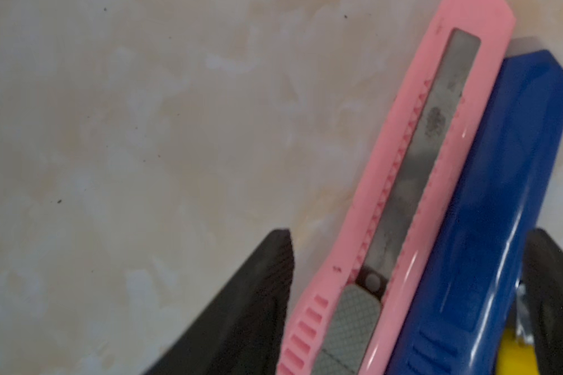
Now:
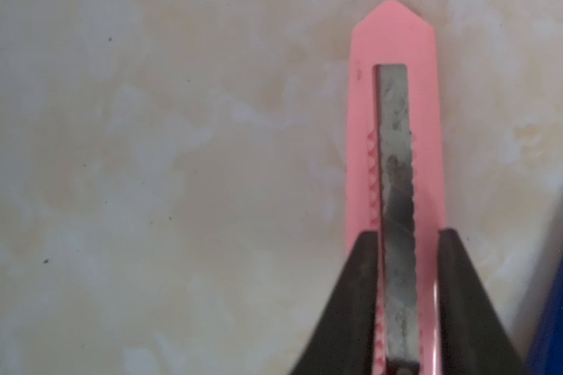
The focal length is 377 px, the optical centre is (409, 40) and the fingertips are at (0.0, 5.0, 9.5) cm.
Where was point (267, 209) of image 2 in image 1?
[240, 142]
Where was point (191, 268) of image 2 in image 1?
[179, 198]
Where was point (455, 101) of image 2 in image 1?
[387, 37]
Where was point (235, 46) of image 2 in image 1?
[206, 6]
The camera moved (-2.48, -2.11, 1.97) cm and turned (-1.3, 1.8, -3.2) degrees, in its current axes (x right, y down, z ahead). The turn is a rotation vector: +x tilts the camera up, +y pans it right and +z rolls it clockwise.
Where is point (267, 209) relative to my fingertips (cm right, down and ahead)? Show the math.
In image 1: (240, 142)
Lens distortion: small
Without the rotation = (240, 142) rotated by (1.3, -1.8, 3.2) degrees = (221, 124)
Shift in y = 124 - 209 = -85 px
Pixels from centre = 124 - 40 = 84 px
Depth = (focal length * move down - pixels from centre * move ahead) / shift = (377 * (-2.11) - 84 * 1.97) / (-85) = (-795.47 - 165.48) / (-85) = -960.95 / (-85) = 11.3 cm
Right of the camera ~ -4.3 cm
Down from the camera ~ 4.8 cm
Offset = (right, down, depth) - fingertips = (-4.3, 4.8, 11.3) - (0.0, 5.0, 9.5) = (-4.3, -0.2, 1.8) cm
If I closed now, would that point be between the fingertips? no
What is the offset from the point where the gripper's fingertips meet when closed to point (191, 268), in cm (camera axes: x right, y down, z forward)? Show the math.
In image 1: (179, 198)
Lens distortion: small
Without the rotation = (179, 198) rotated by (1.3, -1.8, 3.2) degrees = (156, 178)
Shift in y = 178 - 268 = -90 px
Pixels from centre = 178 - 40 = 138 px
Depth = (focal length * move down - pixels from centre * move ahead) / shift = (377 * (-2.11) - 138 * 1.97) / (-90) = (-795.47 - 271.86) / (-90) = -1067.33 / (-90) = 11.9 cm
Right of the camera ~ -6.9 cm
Down from the camera ~ 6.8 cm
Offset = (right, down, depth) - fingertips = (-6.9, 6.8, 11.9) - (0.0, 5.0, 9.5) = (-6.9, 1.8, 2.4) cm
If I closed now, would that point be between the fingertips? no
